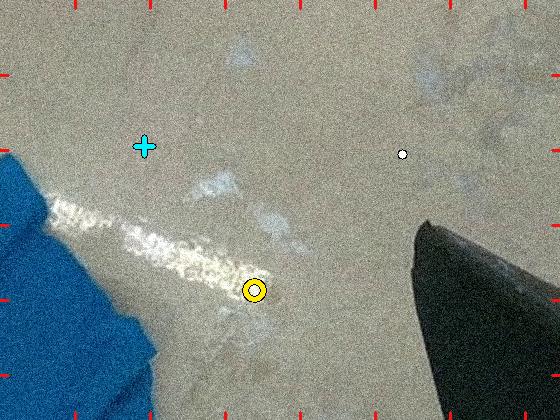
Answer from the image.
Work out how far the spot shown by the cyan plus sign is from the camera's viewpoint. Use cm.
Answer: 36.8 cm
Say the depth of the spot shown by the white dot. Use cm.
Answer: 41.6 cm
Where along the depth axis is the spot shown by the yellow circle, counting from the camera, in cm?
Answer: 38.6 cm
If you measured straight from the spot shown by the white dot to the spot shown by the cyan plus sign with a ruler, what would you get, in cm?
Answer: 14.2 cm
